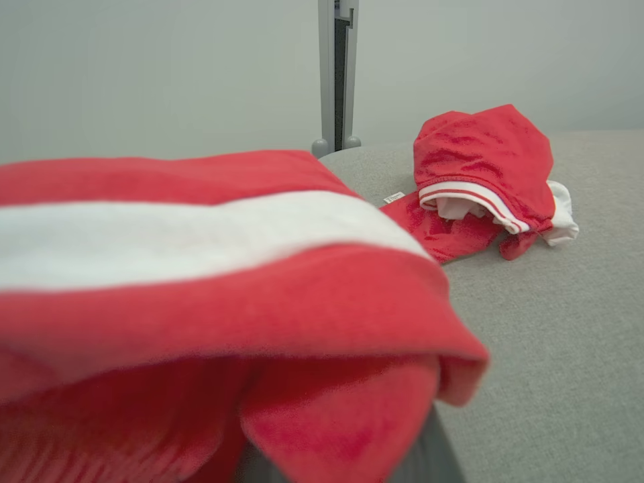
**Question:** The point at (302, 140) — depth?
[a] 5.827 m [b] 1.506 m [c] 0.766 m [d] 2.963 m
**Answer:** [c] 0.766 m

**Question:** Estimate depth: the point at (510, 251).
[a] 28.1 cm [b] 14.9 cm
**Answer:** [a] 28.1 cm

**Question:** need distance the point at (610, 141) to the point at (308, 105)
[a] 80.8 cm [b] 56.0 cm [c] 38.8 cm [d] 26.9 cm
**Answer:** [b] 56.0 cm

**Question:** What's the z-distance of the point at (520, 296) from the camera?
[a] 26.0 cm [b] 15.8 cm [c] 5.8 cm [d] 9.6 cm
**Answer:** [a] 26.0 cm

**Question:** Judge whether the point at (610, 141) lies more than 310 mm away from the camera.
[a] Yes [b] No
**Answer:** [a] Yes

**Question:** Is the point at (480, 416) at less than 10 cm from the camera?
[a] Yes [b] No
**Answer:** [b] No

